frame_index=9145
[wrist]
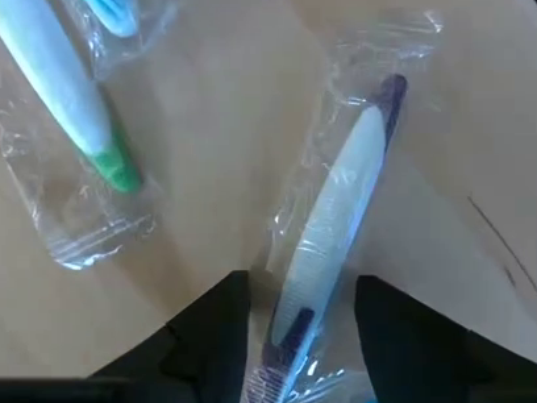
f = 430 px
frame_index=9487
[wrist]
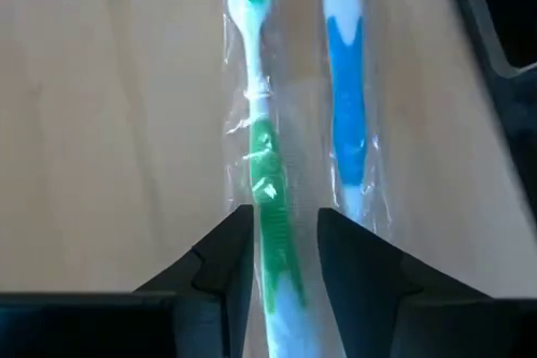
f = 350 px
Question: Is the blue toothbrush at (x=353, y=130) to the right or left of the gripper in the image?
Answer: Right.

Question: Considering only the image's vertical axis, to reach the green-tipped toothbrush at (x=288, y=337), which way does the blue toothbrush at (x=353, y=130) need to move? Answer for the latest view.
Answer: Down.

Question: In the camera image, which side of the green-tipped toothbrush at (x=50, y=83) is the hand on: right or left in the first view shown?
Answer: Right.

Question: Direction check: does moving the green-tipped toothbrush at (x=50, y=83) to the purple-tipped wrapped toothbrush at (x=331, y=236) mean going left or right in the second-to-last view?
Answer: Right.

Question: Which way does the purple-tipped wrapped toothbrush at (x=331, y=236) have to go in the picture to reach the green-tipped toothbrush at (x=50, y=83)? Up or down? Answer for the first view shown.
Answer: Up.

